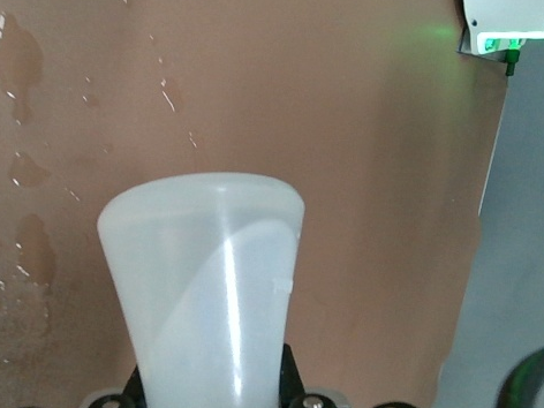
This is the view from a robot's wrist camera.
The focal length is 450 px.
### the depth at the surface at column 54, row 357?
About 30.2 centimeters

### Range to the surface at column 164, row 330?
About 12.1 centimeters

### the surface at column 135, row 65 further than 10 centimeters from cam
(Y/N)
Y

